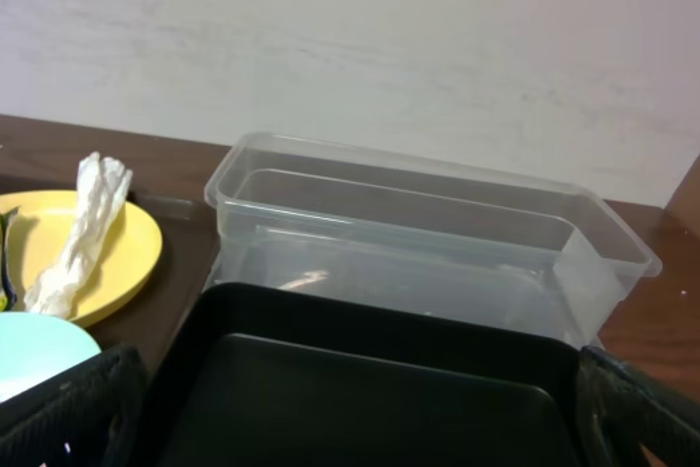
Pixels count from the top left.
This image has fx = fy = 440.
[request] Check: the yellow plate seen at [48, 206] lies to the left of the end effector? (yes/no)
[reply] Yes.
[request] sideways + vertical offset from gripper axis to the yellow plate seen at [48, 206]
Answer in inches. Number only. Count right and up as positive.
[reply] [-10.8, -3.0]
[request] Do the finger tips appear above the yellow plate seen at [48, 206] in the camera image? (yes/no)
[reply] No.
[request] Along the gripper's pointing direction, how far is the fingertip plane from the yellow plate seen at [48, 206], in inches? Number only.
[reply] 11.2
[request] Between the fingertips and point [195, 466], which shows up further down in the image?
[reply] Point [195, 466].
